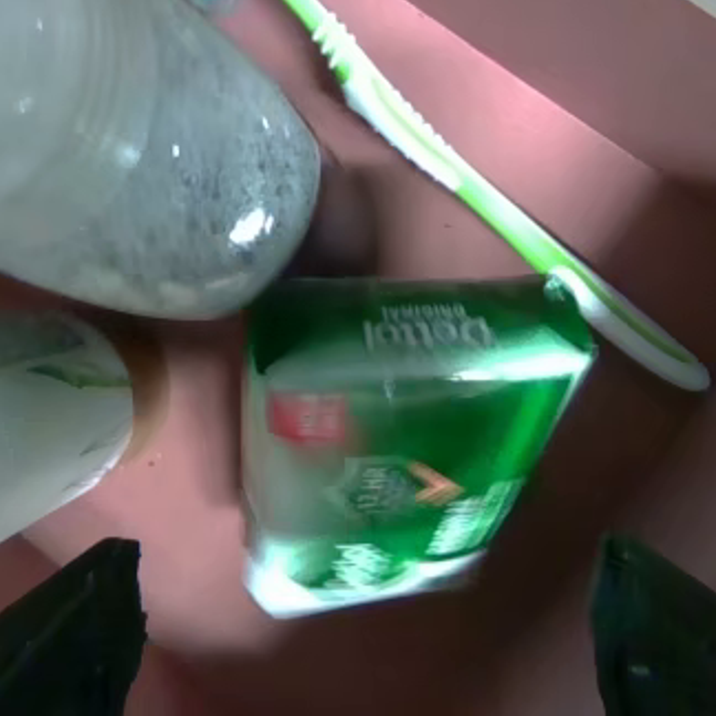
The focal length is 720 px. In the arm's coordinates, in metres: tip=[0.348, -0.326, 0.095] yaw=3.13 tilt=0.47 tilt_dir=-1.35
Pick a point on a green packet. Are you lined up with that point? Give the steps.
Green packet: pixel (416, 376)
Where the gripper would land: (389, 444)
Gap right in the image ≈ 0.009 m
Gap up in the image ≈ 0.024 m
Image right, in the arm's axes = (cos(yaw), sin(yaw)) = (cos(3.13), sin(3.13)) = (-1.000, 0.012)
Image up, in the arm's axes = (-sin(yaw), cos(yaw)) = (-0.012, -1.000)
Move = gap right × image right + gap up × image up = 0.009 × (-1.000, 0.012) + 0.024 × (-0.012, -1.000) = (-0.009, -0.024) m
New position = tip + move = (0.348, -0.326) + (-0.009, -0.024) = (0.339, -0.350) m
Distance to move = √((-0.009)² + (-0.024)²) = 0.026 m
Lined up (within 0.02 m)? 0.026 ≥ 0.02, so no
